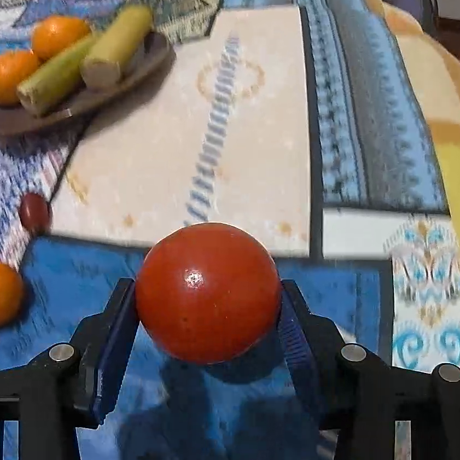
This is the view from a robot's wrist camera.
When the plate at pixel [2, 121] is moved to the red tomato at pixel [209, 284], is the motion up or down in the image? down
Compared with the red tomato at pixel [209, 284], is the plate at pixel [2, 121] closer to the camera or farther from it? farther
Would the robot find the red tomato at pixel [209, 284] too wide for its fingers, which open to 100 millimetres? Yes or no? no
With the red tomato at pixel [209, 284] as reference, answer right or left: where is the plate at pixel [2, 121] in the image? left
